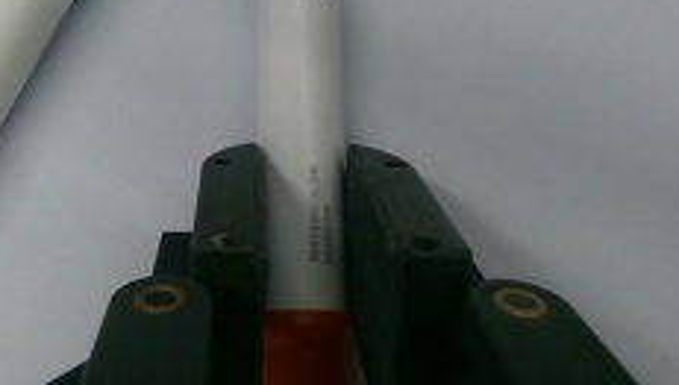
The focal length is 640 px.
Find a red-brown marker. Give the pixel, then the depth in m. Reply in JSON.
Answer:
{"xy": [298, 63], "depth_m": 0.095}

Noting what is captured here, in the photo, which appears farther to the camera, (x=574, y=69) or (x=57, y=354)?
(x=574, y=69)

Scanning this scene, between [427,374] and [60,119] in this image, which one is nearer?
[427,374]

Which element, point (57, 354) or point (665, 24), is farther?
point (665, 24)

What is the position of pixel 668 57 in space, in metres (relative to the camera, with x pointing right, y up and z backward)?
(0.061, 0.026, -0.129)

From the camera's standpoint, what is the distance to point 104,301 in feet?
0.35

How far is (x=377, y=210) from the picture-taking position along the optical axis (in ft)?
0.26

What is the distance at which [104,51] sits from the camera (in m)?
0.12

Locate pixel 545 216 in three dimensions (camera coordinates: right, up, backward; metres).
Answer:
(0.036, -0.004, -0.120)

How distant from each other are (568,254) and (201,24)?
0.08m

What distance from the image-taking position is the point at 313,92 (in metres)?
0.09

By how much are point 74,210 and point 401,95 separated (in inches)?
2.52

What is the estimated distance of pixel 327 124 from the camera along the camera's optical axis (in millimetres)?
94

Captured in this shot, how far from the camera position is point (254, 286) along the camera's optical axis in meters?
0.07

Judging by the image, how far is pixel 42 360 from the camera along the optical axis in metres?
0.10

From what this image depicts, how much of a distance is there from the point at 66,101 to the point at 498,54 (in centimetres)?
8.3

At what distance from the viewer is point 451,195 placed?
11.9cm

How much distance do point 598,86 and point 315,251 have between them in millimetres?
70
